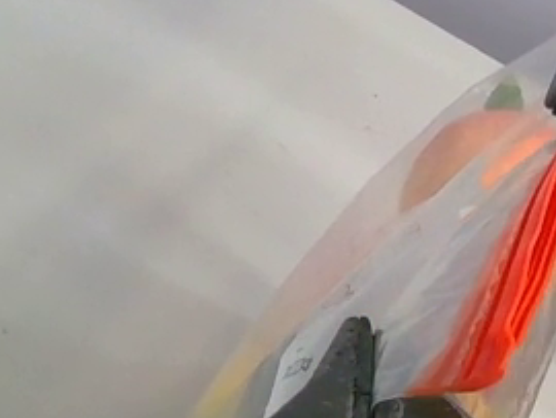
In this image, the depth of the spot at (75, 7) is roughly 54.2 cm.
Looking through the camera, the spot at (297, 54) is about 58.1 cm away.
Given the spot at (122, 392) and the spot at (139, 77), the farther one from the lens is the spot at (139, 77).
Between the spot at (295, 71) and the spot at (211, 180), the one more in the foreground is the spot at (211, 180).
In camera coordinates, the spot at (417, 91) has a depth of 59.4 cm.
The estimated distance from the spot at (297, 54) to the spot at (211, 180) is 15.3 cm.
